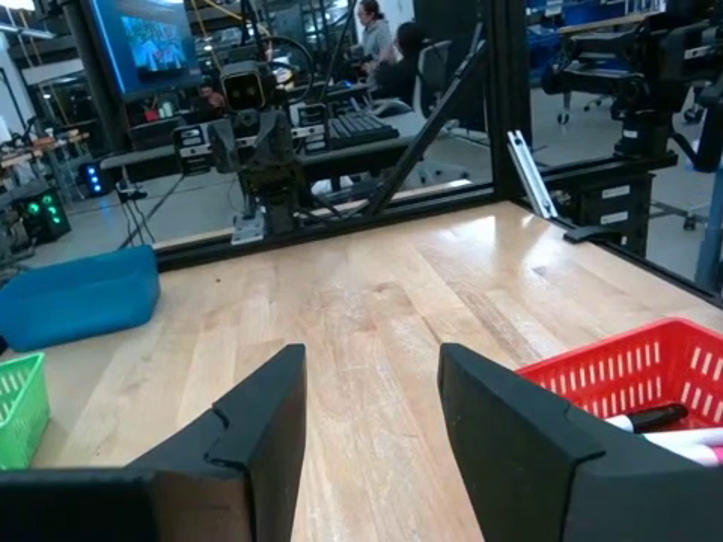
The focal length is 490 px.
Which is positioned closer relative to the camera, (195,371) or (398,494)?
(398,494)

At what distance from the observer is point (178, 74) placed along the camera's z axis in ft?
4.308

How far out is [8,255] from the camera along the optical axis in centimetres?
329.2

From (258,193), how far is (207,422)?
0.700 metres

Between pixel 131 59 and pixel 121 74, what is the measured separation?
0.256ft

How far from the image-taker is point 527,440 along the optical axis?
0.230ft

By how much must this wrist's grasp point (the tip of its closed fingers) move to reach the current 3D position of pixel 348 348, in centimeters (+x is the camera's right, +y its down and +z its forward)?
(-1.4, 5.3, 34.9)

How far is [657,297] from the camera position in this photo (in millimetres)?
462

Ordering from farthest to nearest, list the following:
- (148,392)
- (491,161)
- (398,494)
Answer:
(491,161), (148,392), (398,494)

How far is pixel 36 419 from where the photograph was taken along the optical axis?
1.261 feet

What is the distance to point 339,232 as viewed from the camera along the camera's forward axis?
29.98 inches

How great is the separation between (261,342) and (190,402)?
0.335ft

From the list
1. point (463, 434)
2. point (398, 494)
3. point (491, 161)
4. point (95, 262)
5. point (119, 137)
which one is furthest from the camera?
point (119, 137)

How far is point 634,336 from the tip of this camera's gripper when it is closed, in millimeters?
271

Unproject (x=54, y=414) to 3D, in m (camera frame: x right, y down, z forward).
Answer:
(-0.282, 0.133, 0.424)

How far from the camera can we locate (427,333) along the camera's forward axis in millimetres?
464

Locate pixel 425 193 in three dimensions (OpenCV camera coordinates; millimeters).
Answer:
(106, -131, 840)

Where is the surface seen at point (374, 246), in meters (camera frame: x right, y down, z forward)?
(0.016, -0.035, 0.693)

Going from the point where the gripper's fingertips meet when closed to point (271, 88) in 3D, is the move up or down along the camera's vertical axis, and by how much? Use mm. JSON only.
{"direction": "up", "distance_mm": 239}

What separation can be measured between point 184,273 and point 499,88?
0.539 m

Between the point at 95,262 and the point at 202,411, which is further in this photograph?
the point at 95,262

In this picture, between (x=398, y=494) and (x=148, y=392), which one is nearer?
(x=398, y=494)

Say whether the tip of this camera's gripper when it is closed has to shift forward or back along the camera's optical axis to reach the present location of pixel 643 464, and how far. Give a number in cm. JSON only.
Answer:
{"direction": "back", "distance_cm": 5.0}

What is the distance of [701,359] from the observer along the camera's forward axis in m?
0.313

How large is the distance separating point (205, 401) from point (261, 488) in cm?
37.8

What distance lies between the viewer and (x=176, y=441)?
0.206ft

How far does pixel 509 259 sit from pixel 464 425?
1.707 ft
